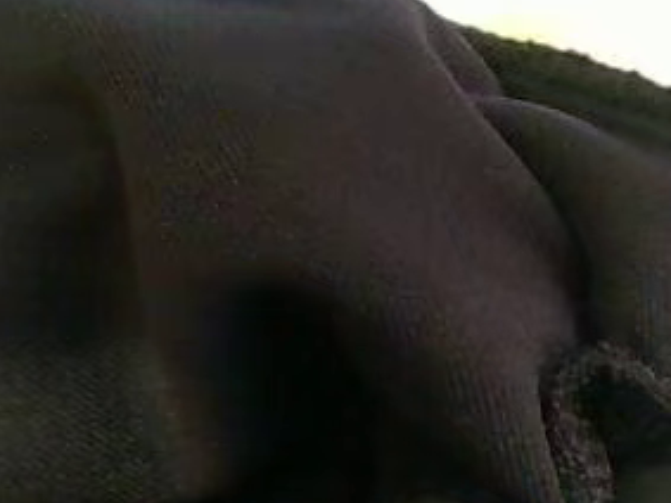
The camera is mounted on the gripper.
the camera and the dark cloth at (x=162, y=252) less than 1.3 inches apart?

no

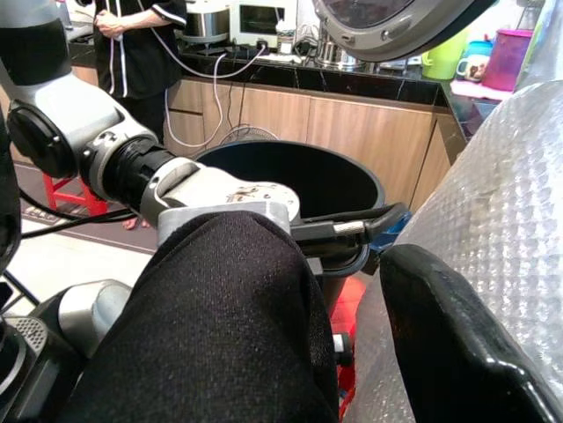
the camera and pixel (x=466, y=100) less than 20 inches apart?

no

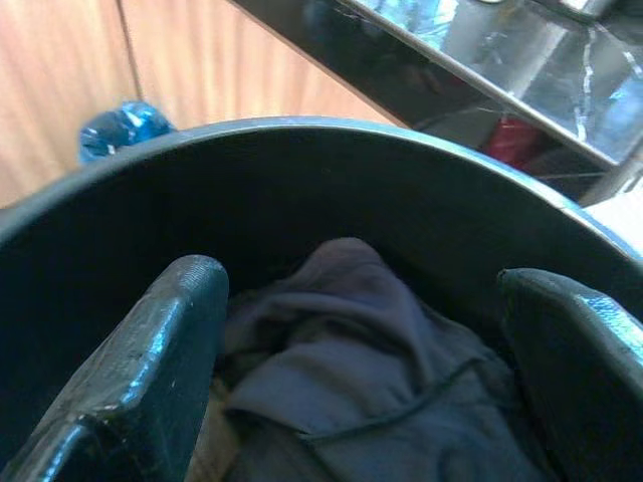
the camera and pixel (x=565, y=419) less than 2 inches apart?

no

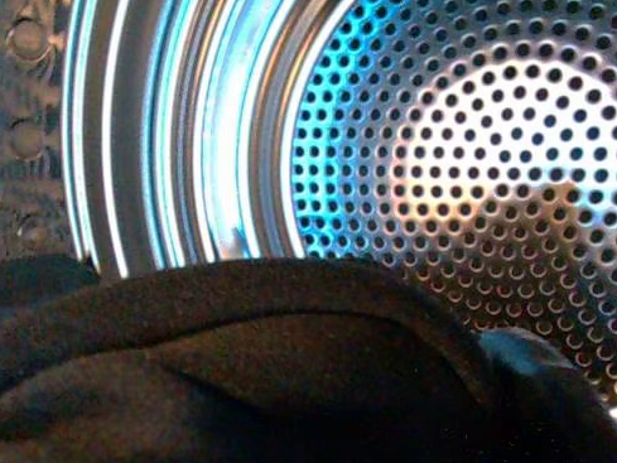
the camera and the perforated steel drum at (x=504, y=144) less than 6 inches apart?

no

